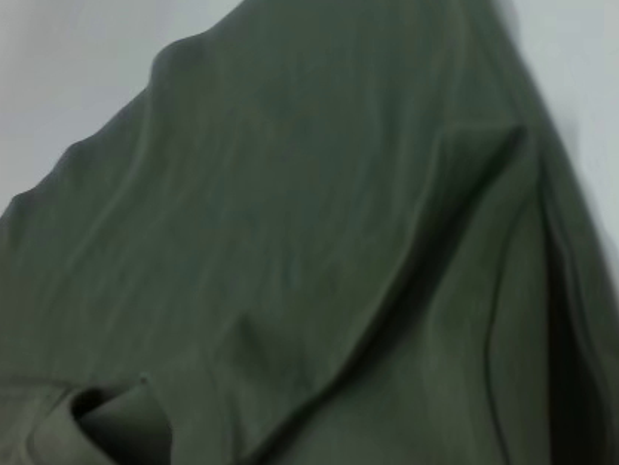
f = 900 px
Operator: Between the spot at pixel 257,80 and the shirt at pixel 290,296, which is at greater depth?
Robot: spot at pixel 257,80
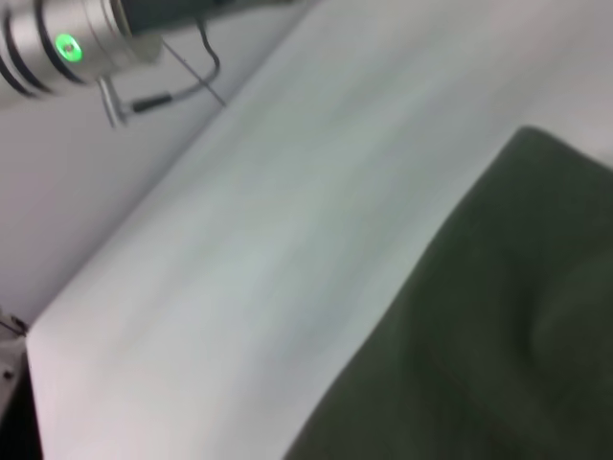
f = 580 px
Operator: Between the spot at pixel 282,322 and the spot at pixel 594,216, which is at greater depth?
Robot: spot at pixel 282,322
